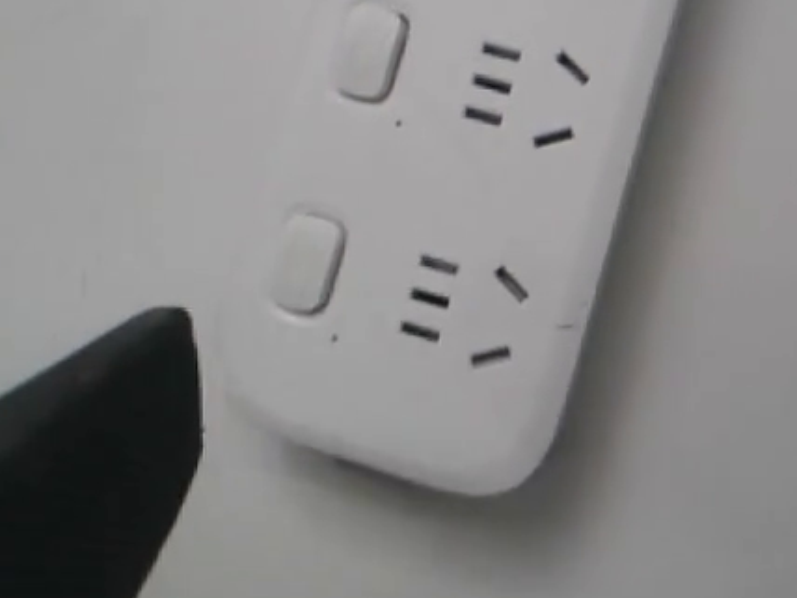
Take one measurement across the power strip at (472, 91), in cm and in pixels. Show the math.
True span ≈ 6.6 cm
Edge pixels: (309, 45), (637, 139)
Apparent span = √((637 - 309)² + (139 - 45)²) = 341 px
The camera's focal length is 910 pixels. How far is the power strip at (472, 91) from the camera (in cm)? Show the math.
Distance = focal length · true span / apparent span = 910 · 6.6 / 341 = 17.6 cm
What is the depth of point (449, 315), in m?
0.168
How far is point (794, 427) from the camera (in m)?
0.189
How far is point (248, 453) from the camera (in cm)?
20.1
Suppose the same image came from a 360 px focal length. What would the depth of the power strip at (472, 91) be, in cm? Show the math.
Distance = focal length · true span / apparent span = 360 · 6.6 / 341 = 7.0 cm
